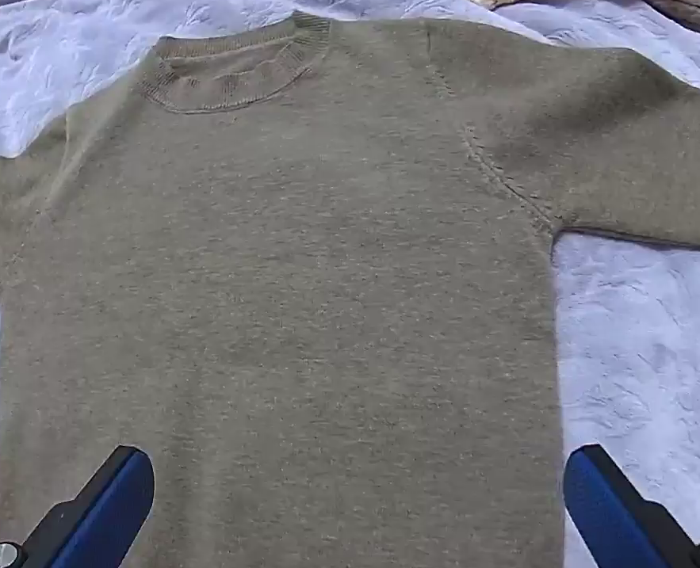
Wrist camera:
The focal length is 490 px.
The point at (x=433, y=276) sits 11.0in from the camera.
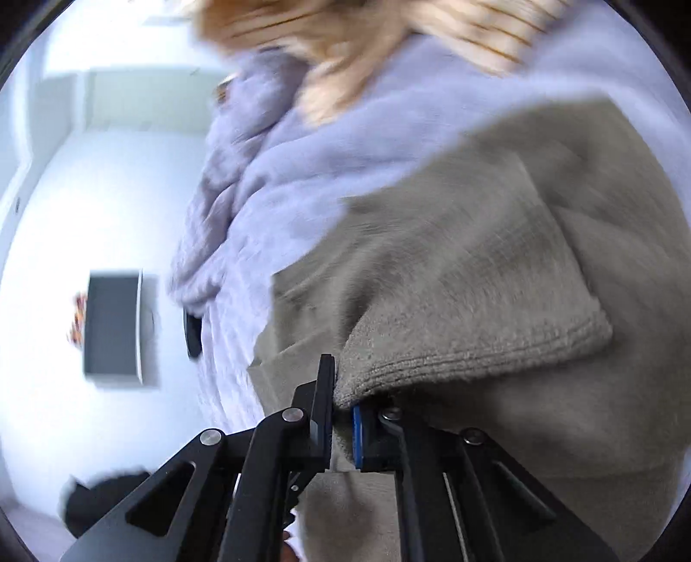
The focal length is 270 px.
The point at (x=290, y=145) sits 10.1in from the camera.
